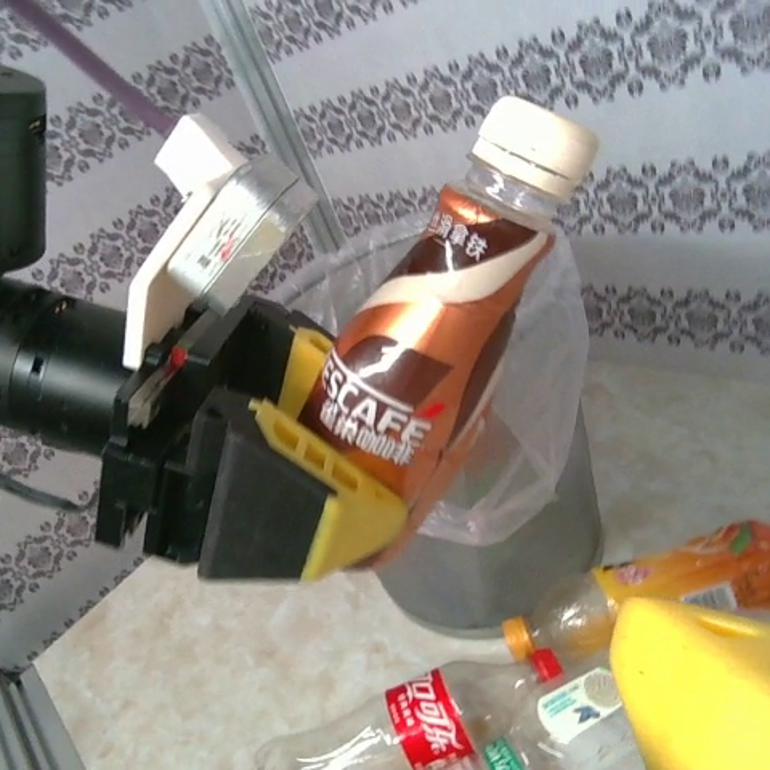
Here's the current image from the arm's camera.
Centring the white cap at (525,140) horizontally in the photo means moving it to the left.
The gripper is, relative to the Nescafe bottle in this image, on the left.
The way the white cap at (525,140) must go, vertically in the frame, to land at the Nescafe bottle is down.
